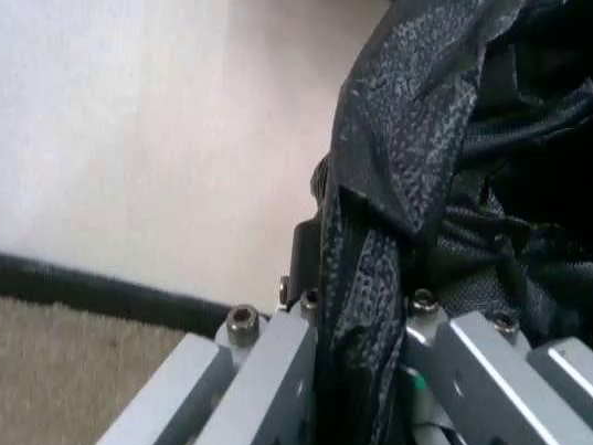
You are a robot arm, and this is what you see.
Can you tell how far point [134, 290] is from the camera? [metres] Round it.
0.48 m

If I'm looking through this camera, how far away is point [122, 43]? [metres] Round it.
0.33 m

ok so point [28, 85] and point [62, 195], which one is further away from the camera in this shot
point [62, 195]

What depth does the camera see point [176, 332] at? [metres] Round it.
0.51 m

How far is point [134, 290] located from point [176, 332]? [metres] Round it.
0.07 m

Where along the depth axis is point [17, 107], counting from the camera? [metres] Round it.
0.34 m

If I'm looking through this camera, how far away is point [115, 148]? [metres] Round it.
0.38 m

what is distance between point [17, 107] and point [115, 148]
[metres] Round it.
0.08 m

